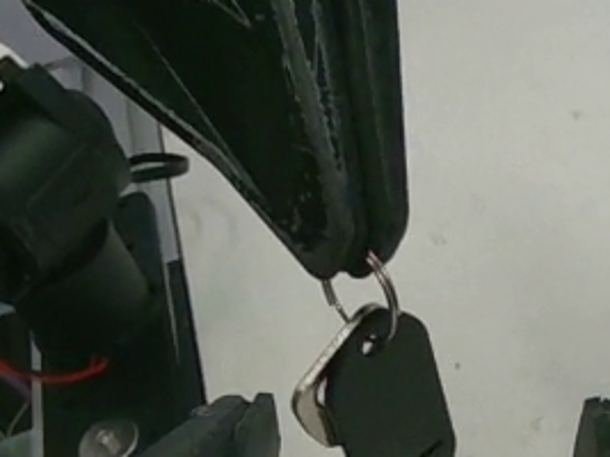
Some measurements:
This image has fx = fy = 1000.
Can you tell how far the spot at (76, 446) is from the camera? 497 mm.
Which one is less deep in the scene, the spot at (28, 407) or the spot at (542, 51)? The spot at (28, 407).
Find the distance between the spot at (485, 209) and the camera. 539 mm.
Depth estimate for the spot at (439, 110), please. 612 mm.
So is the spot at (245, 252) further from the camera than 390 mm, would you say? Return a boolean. True
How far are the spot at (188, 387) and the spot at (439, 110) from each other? 233 mm.
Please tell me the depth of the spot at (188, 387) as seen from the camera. 507 mm.
